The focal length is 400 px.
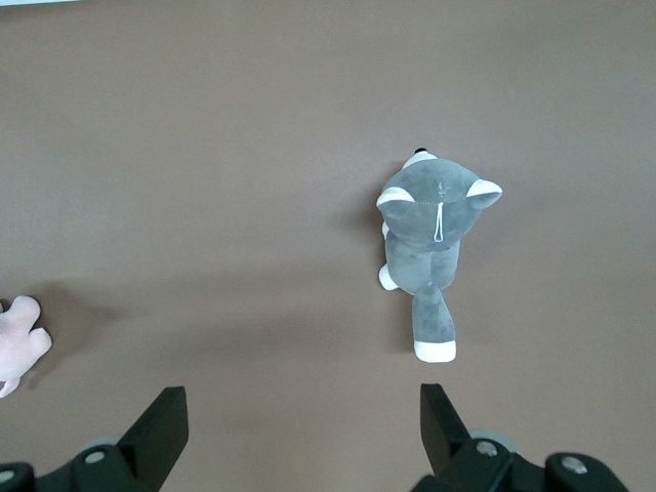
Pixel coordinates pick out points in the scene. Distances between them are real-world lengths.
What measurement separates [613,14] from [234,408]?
0.821m

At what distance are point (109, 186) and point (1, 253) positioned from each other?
0.656 ft

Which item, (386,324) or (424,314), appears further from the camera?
(386,324)

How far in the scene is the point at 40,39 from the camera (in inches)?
22.97

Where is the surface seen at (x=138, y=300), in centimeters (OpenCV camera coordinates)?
(-29.6, 8.2, 61.0)

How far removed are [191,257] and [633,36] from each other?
0.734m

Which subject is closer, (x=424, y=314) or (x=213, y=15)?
(x=424, y=314)

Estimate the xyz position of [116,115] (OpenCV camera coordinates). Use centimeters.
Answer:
(-32.1, -19.9, 59.0)

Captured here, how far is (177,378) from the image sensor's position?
2.031 feet

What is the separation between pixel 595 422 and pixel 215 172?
2.321ft

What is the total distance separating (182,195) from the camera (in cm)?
59.8

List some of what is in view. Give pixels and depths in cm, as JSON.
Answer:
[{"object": "grey husky plush", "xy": [431, 251], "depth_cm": 49.2}]

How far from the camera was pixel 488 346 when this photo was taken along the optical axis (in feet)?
2.010

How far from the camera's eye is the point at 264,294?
60.9 centimetres

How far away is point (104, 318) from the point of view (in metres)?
0.612

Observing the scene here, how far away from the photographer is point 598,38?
1.896ft

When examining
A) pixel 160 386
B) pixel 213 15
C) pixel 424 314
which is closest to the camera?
pixel 424 314

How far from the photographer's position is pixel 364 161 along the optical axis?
593 mm
